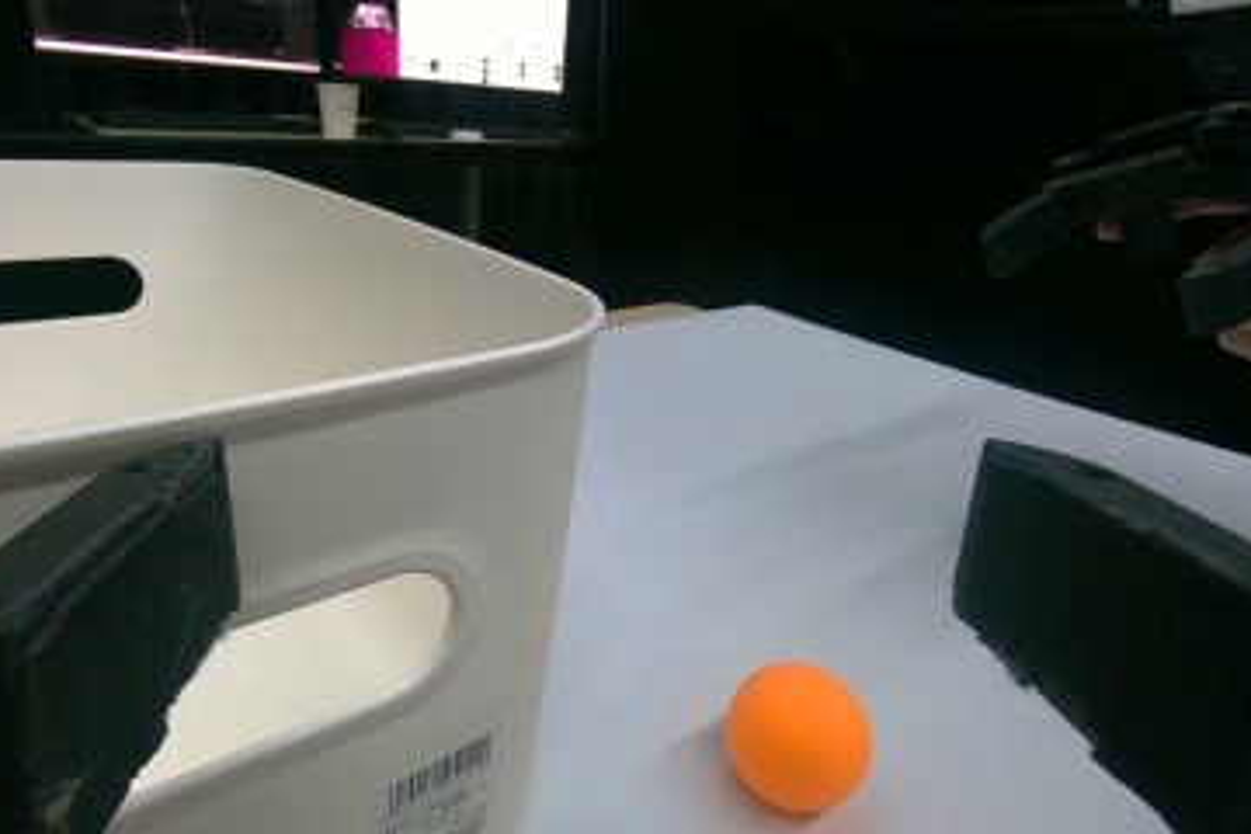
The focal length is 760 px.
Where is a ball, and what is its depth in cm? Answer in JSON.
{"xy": [800, 734], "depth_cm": 20.6}
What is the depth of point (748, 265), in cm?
143.3
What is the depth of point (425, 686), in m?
0.15
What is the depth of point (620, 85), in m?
1.63
